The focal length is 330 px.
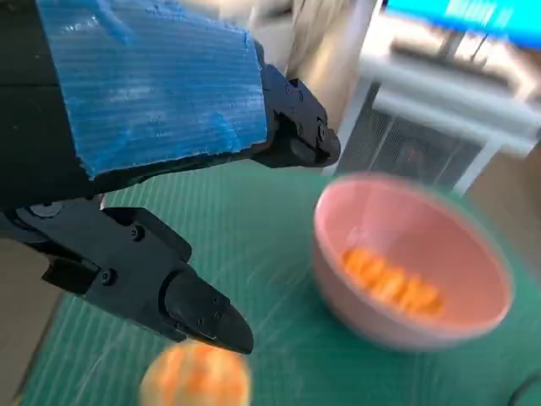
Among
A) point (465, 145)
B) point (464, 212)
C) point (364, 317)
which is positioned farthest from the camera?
point (465, 145)

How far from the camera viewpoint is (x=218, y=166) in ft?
1.65

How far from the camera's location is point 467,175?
103.0 cm

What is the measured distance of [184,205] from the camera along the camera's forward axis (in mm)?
423

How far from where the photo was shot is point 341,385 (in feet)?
0.97

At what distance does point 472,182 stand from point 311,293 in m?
0.91

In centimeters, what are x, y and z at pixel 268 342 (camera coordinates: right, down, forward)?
(-0.1, 12.9, 31.1)

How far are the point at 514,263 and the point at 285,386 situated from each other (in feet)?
1.33

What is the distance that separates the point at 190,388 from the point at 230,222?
0.713 feet

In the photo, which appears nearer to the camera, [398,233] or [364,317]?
[364,317]

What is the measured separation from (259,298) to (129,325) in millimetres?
125

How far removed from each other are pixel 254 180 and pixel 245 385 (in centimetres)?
30.6

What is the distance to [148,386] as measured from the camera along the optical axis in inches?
9.31

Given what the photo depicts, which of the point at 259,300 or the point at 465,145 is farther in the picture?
the point at 465,145

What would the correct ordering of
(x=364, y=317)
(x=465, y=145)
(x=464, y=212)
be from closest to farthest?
(x=364, y=317) → (x=464, y=212) → (x=465, y=145)

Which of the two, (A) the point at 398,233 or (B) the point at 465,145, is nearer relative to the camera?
(A) the point at 398,233

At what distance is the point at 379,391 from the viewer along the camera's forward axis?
299mm

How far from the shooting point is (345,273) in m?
0.27

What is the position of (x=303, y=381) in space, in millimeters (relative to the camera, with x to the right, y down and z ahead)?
(31, 156, 291)

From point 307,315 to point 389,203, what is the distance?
16.8 cm

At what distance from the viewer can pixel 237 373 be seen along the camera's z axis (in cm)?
24.1

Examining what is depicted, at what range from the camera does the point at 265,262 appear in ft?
1.26

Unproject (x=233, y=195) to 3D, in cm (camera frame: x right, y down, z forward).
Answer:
(-4.9, -1.3, 45.9)
